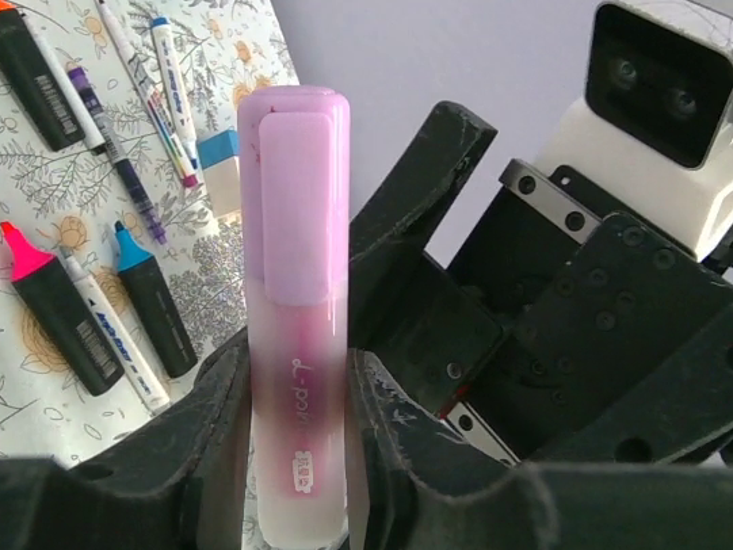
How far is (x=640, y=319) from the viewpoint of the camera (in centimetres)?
16.5

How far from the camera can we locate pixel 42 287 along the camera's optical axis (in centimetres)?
27.1

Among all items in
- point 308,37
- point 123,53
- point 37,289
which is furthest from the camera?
point 308,37

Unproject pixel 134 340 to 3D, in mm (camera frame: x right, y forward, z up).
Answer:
(-137, 332, -39)

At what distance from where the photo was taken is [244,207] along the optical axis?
12.4cm

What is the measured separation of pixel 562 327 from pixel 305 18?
525mm

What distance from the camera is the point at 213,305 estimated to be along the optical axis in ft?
1.320

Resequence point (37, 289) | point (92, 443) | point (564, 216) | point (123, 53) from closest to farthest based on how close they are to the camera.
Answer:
point (564, 216)
point (37, 289)
point (92, 443)
point (123, 53)

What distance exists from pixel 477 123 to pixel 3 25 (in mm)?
256

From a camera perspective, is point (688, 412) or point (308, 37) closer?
point (688, 412)

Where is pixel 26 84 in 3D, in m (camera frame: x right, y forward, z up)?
(-0.181, 0.295, 0.101)

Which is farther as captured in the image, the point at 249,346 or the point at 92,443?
the point at 92,443

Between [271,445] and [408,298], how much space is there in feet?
0.281

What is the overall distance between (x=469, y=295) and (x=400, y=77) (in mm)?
441

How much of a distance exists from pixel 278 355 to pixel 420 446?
0.056 metres

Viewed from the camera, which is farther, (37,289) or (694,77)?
(37,289)

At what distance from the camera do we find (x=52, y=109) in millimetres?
304

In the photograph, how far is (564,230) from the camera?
18.7cm

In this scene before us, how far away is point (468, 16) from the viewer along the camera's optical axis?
554mm

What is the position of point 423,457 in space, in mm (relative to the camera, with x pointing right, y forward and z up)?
(7, 79, -25)

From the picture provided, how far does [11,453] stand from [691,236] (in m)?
0.284

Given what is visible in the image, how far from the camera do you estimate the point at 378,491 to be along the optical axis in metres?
0.078

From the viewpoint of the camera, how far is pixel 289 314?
0.130 m
